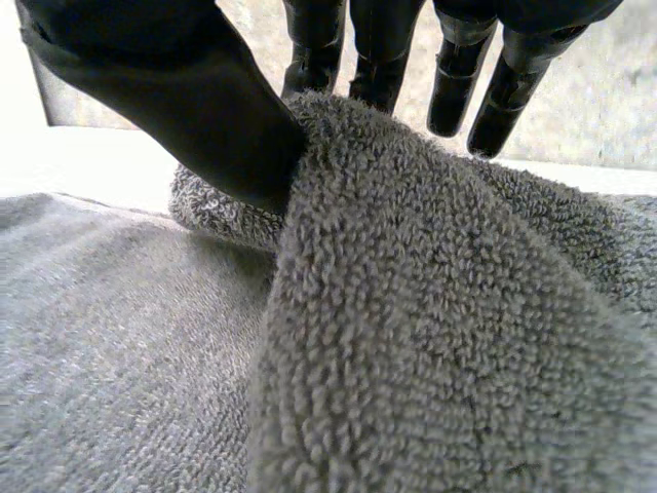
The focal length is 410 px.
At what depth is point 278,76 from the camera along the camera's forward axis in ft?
2.004

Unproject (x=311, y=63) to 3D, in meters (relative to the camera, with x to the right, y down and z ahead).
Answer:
(-0.005, -0.067, 0.150)

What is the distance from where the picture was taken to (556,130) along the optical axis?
1.645 ft

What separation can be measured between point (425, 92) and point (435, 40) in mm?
64

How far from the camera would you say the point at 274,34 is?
1.930ft

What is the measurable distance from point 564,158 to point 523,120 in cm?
7.1

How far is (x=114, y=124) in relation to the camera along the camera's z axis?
0.767m

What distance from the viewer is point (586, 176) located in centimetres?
46.9

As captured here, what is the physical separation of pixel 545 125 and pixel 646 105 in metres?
0.102

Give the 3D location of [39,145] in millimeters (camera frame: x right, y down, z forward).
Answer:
(-410, -141, 575)

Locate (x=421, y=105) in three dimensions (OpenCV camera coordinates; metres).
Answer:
(0.132, -0.188, 0.551)

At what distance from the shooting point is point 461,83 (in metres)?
0.161

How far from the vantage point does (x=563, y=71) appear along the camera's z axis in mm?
475

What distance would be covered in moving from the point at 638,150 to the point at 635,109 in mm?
48

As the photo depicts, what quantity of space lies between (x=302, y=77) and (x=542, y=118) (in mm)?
459

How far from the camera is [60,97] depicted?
0.794 m

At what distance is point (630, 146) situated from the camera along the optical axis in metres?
0.479
